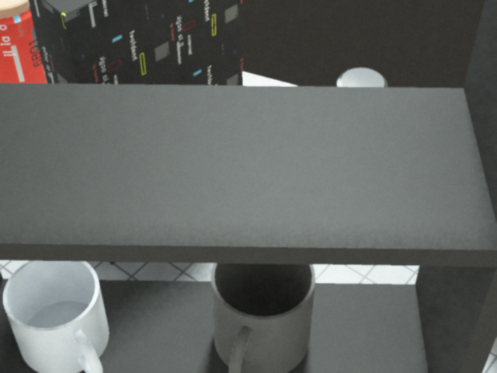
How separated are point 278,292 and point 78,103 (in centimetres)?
28.9

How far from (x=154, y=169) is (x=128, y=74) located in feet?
0.559

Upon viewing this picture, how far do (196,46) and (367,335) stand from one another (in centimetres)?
31.8

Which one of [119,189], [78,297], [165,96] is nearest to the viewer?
[119,189]

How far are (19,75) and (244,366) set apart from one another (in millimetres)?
481

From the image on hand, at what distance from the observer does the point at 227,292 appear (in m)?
0.797

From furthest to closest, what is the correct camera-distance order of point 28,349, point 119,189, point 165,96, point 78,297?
1. point 78,297
2. point 28,349
3. point 165,96
4. point 119,189

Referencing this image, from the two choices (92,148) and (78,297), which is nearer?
(92,148)

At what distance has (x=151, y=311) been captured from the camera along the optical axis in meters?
0.822

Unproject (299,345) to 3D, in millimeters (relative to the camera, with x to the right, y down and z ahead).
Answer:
(46, 143, 757)

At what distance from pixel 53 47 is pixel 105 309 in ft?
0.881

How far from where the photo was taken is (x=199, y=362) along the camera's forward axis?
2.569 ft

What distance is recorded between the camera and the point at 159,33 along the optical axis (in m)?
0.737

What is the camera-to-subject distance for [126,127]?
2.049 feet

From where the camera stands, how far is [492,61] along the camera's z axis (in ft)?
1.888

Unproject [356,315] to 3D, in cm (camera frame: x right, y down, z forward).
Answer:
(10.5, 12.5, 81.9)

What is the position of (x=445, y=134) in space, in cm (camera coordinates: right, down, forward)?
(14.5, -3.8, 62.0)

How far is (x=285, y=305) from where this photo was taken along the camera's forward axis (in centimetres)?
82.2

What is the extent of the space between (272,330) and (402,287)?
7.29 inches

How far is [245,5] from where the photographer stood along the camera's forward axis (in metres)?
1.552

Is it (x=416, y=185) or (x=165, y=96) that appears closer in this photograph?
(x=416, y=185)

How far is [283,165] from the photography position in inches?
23.54
